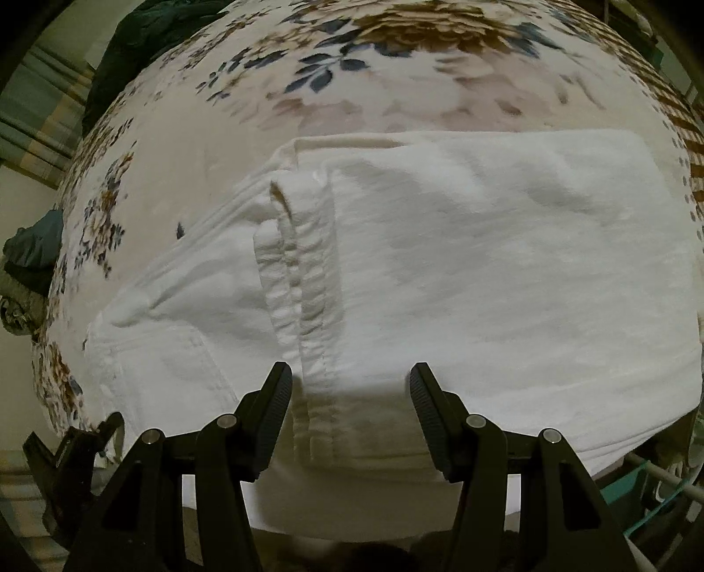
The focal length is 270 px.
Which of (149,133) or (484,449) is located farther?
(149,133)

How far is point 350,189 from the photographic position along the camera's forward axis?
14.7 cm

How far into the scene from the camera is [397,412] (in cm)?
12.4

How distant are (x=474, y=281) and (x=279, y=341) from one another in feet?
0.36

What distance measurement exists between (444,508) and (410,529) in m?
0.02

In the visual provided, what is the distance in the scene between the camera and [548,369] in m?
0.11

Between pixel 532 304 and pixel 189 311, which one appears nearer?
pixel 532 304

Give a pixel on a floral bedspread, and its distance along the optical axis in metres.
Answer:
[396, 84], 0.163 metres

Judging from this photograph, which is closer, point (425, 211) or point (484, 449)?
point (484, 449)

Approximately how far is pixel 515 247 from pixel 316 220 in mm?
108

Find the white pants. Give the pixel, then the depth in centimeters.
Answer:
[462,273], 12.8 centimeters

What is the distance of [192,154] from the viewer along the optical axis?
0.22 m

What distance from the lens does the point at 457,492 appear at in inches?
4.34

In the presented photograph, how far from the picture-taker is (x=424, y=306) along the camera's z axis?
13.2cm

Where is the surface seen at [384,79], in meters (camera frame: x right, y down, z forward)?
(0.028, -0.176, 0.167)

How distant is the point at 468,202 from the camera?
126 millimetres

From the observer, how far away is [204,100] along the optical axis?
24.6 cm

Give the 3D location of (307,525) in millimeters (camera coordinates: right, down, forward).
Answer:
(-26, 143, 127)

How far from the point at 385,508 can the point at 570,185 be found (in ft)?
0.69
